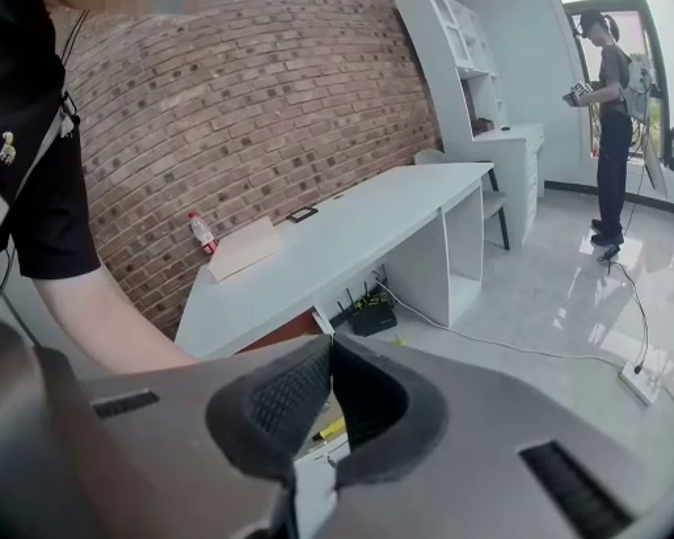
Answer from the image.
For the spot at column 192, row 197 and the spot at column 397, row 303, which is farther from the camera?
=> the spot at column 397, row 303
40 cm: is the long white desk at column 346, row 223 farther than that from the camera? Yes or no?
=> yes
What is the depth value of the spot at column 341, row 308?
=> 121.7 cm
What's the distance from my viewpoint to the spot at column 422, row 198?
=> 59.3 cm
